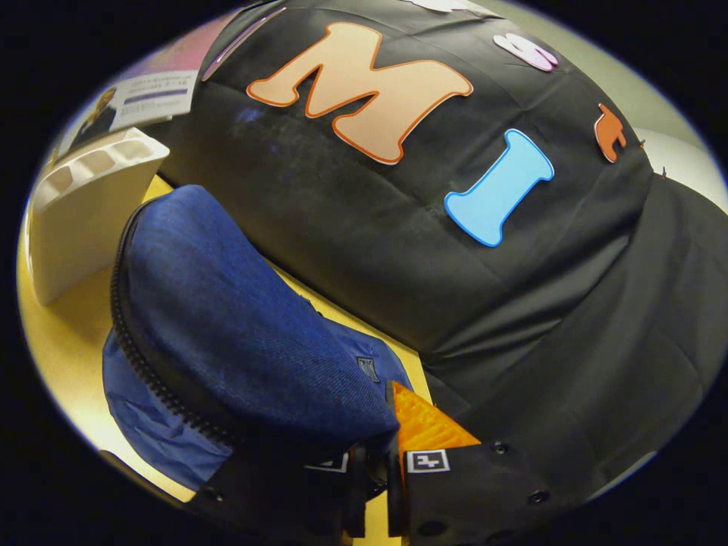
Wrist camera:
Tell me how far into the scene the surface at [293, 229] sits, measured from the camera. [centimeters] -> Estimated at 47.5 cm.
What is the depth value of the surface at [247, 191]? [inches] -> Looks like 17.4 in.
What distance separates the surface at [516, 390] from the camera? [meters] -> It's roughly 0.567 m from the lens.
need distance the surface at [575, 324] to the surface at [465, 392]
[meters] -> Best guess: 0.440 m.
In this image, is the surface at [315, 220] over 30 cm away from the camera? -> Yep.
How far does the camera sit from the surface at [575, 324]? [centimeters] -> Close to 51.7 cm.
